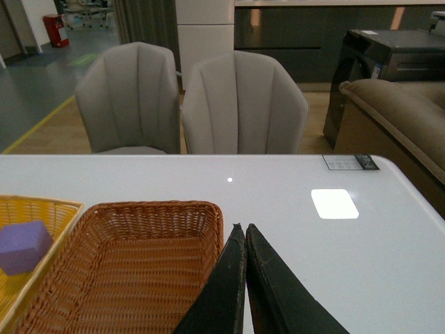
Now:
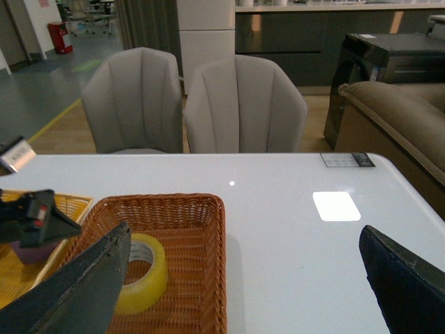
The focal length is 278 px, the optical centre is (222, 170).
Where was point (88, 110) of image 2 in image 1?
[82, 107]
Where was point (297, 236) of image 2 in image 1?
[298, 245]
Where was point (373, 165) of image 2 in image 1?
[377, 169]
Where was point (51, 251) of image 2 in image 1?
[36, 263]
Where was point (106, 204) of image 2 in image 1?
[96, 211]
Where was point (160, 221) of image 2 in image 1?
[155, 230]
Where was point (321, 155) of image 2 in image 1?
[323, 157]
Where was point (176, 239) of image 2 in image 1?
[170, 249]
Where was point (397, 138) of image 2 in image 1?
[400, 139]
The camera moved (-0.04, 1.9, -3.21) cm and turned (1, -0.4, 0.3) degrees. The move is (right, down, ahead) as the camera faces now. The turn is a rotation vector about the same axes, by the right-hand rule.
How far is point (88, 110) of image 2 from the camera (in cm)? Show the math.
In image 1: (82, 107)
Lens distortion: small
Without the rotation = (82, 107) rotated by (-1, 0.4, -0.3) degrees = (85, 113)
Shift in x = 85 - 88 = -3 px, too small to triangulate
Depth ~ 124.7 cm
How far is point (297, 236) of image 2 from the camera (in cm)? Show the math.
In image 1: (298, 245)
Lens distortion: small
Without the rotation = (298, 245) rotated by (-1, 0.4, -0.3) degrees = (301, 250)
Shift in y = 250 - 236 = 14 px
Pixels from centre = 250 - 170 = 80 px
Depth = (focal length * move down - pixels from centre * move ahead) / shift = (278 * 1.9 - 80 * (-3.21)) / 14 = (528.2 - (-256.8)) / 14 = 785 / 14 = 56.1 cm
